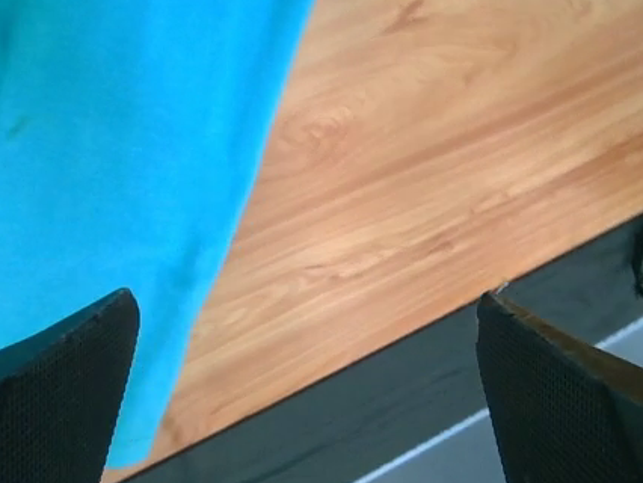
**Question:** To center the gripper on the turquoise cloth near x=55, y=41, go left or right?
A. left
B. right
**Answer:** A.

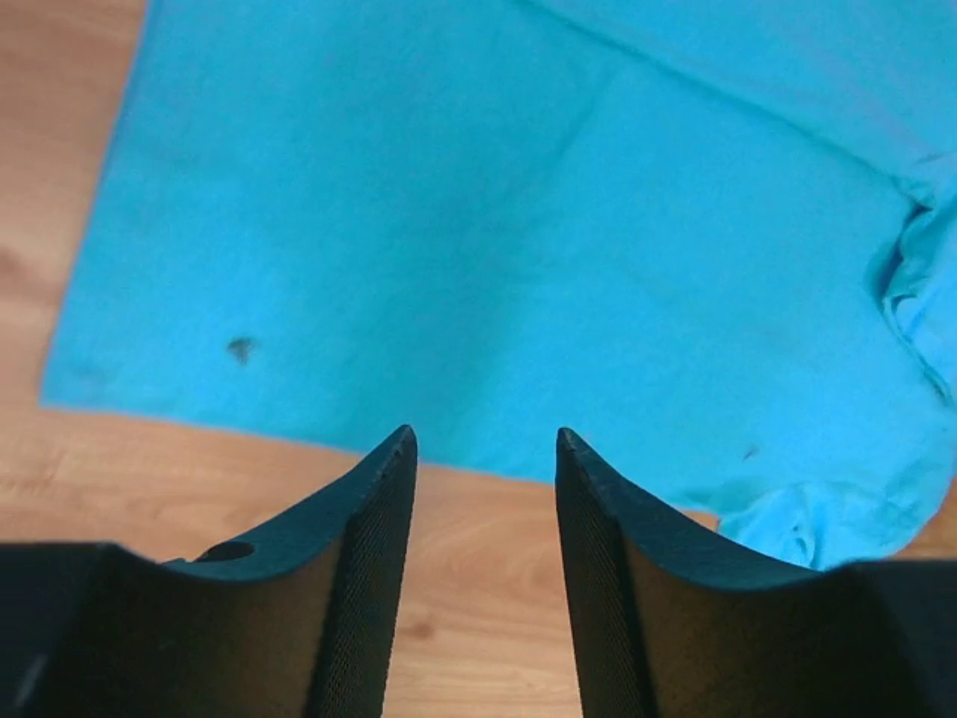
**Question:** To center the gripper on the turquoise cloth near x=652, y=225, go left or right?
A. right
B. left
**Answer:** A.

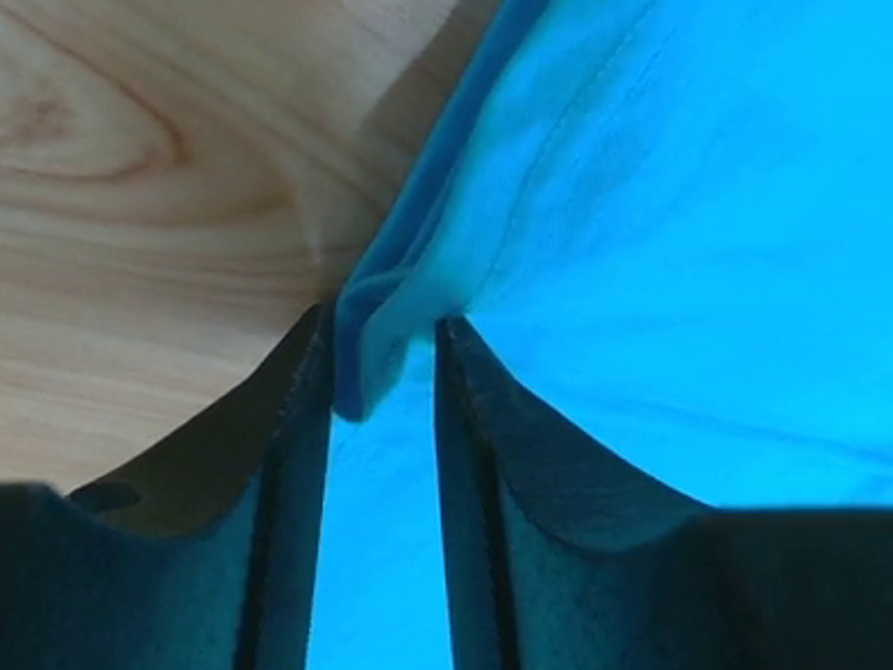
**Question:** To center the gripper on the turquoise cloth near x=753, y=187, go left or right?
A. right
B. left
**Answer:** A.

